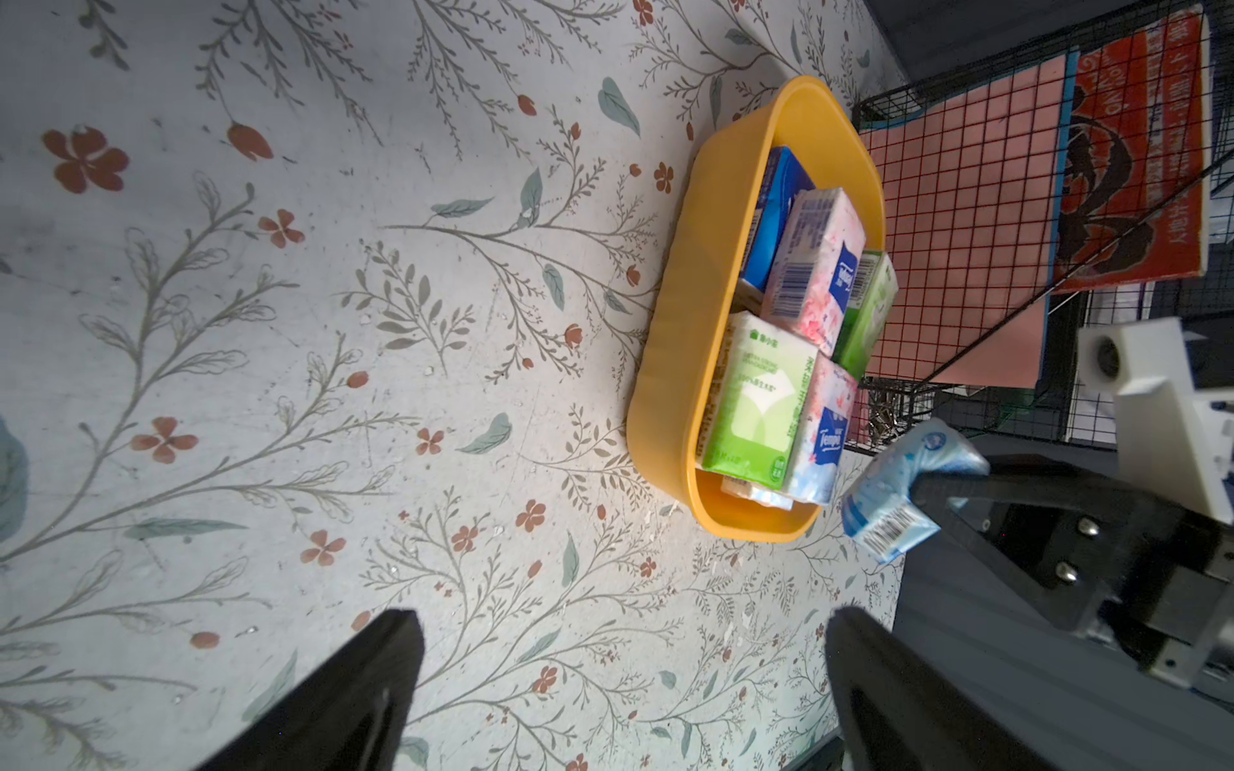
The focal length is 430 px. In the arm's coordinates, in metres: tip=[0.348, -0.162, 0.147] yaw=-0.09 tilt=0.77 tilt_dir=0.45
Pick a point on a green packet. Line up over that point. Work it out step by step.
Green packet: at (765, 365)
Going straight down, the gripper lands at: (430, 479)
Offset right in the image ≈ 0.124 m
Offset up in the image ≈ 0.047 m
Image right, in the arm's axes = (cos(yaw), sin(yaw)) = (cos(-0.09), sin(-0.09)) = (0.996, -0.090)
Image up, in the arm's axes = (-sin(yaw), cos(yaw)) = (0.090, 0.996)
Move = offset right · image right + offset up · image up = 0.124 · (0.996, -0.090) + 0.047 · (0.090, 0.996) = (0.128, 0.036) m
Goal = tip + move = (0.348, -0.162) + (0.128, 0.036) = (0.476, -0.126) m
Length of the move = √(0.128² + 0.036²) = 0.133 m
Lined up before the move (within 0.02 m)? 0.133 ≥ 0.02, so no
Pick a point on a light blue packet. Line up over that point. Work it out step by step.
Light blue packet: at (889, 525)
Going straight down, the gripper lands at: (430, 479)
Offset right in the image ≈ 0.201 m
Offset up in the image ≈ -0.037 m
Image right, in the arm's axes = (cos(yaw), sin(yaw)) = (cos(-0.09), sin(-0.09)) = (0.996, -0.090)
Image up, in the arm's axes = (-sin(yaw), cos(yaw)) = (0.090, 0.996)
Move = offset right · image right + offset up · image up = 0.201 · (0.996, -0.090) + (-0.037) · (0.090, 0.996) = (0.197, -0.055) m
Goal = tip + move = (0.348, -0.162) + (0.197, -0.055) = (0.545, -0.217) m
Length of the move = √(0.197² + (-0.055)²) = 0.205 m
Lined up before the move (within 0.02 m)? 0.205 ≥ 0.02, so no
